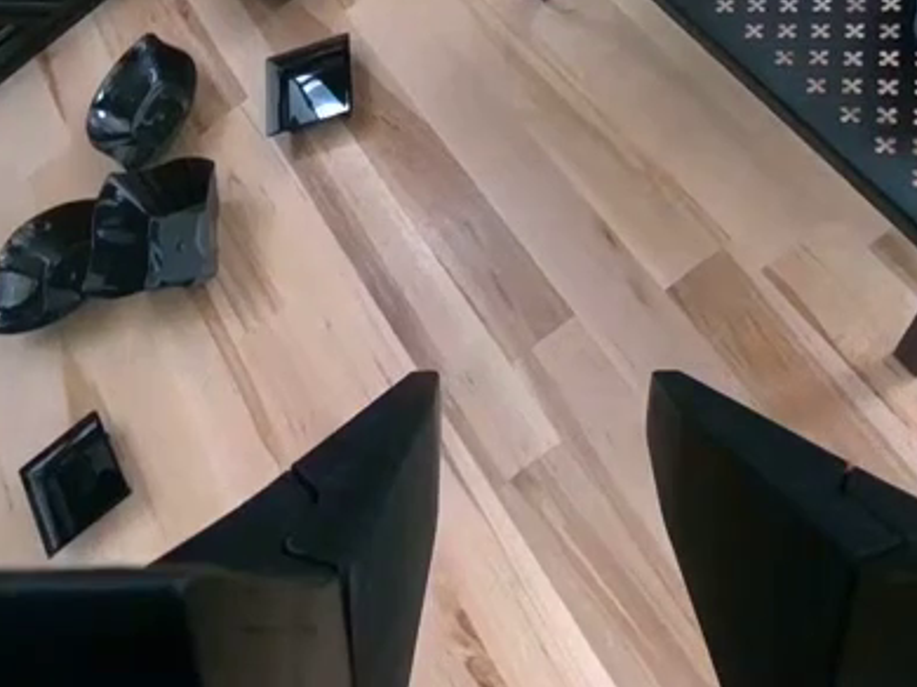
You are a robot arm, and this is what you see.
Input: How wide should I open the fingers to get around the small square black dish at (74,476)?
Output: 2.3 in
Input: Estimate the distance from the camera to the small square black dish at (74,476).
Output: 18.0 in
